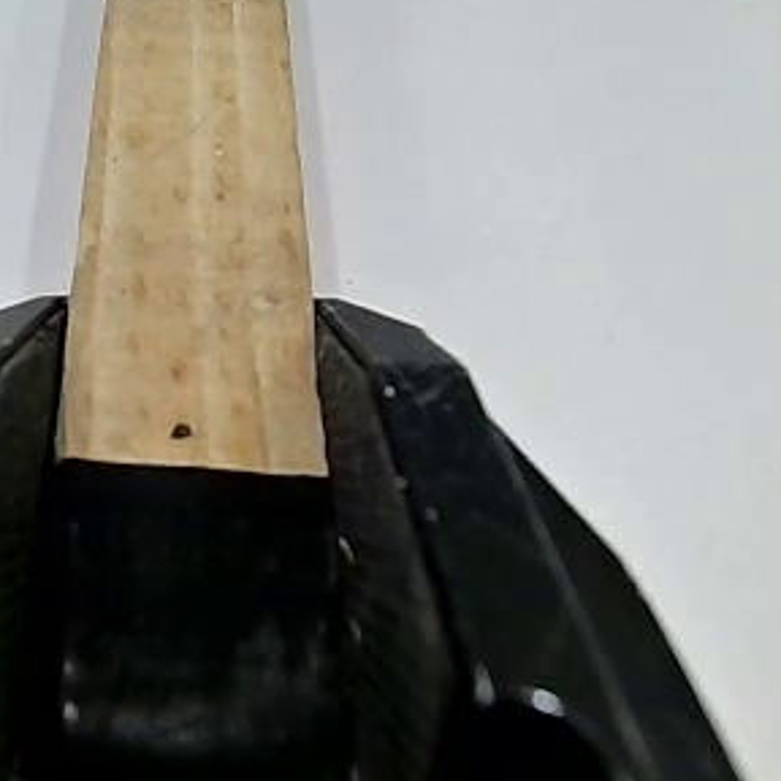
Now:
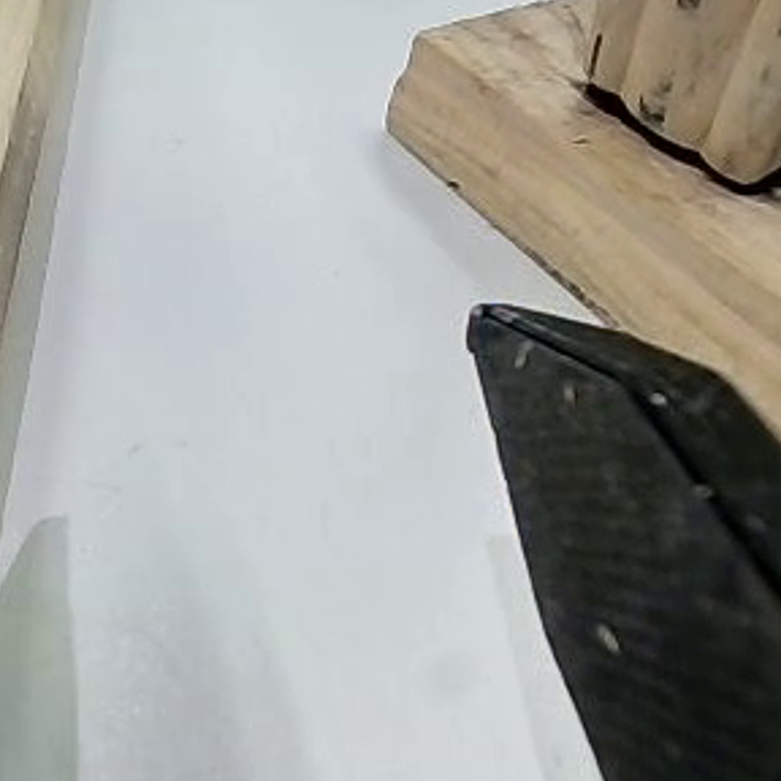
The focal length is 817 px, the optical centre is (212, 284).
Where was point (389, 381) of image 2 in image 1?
out of view
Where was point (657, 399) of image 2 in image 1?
on the gripper
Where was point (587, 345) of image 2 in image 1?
on the gripper
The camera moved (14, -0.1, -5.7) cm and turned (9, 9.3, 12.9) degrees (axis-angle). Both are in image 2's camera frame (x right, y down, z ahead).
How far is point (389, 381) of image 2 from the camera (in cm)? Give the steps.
Match in image 1: out of view, so can't triangulate
Estimated depth ~ 15.0 cm
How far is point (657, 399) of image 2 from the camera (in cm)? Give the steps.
Match in image 1: it moves with the camera, so can't triangulate
Estimated depth ~ 6.7 cm
